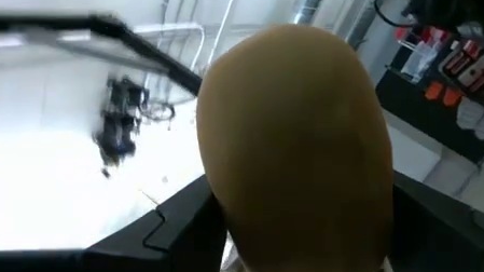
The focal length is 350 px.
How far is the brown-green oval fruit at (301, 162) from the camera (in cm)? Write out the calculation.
True size ~ 4.3 cm
Opposite edges: (213, 193), (387, 132)
Size in pixels = sqrt((387 - 213)**2 + (193 - 132)**2) = 184 px
Depth = focal length * true size / size in pixels = 350 * 4.3 / 184 = 8.2 cm
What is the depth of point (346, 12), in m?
4.876
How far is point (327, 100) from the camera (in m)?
0.075
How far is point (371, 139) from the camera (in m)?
0.077
